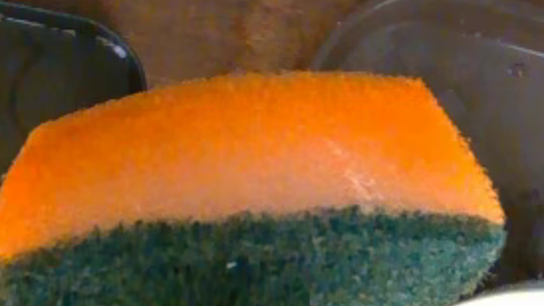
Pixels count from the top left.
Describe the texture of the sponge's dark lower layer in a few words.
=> Rough and fibrous
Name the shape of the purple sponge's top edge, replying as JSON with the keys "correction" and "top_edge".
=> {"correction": "The sponge is not purple; it is orange and dark green.", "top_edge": "gently curved"}
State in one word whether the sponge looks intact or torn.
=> Intact
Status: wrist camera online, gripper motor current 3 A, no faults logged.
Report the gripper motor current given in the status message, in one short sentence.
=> The gripper motor current is 3 A.
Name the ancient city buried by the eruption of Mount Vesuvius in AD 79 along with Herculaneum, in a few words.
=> Pompeii
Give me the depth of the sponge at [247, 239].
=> The distance from the camera to the sponge at [247, 239] comes out to 2.4 inches.
